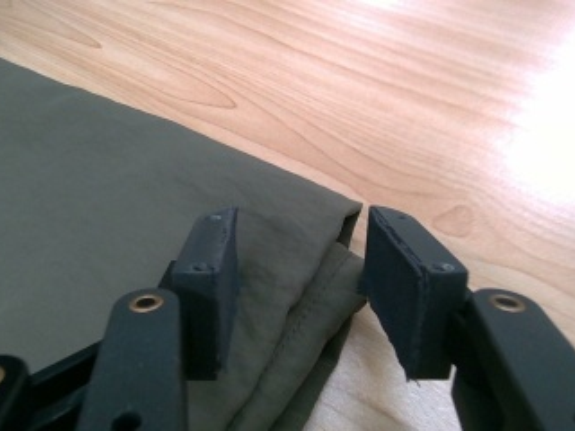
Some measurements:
[INFO] point (148, 128) depth (from camera): 0.162 metres
[INFO] lens-to-point (2, 18) distance: 0.239 metres
[INFO] distance camera to point (254, 322): 0.094 metres
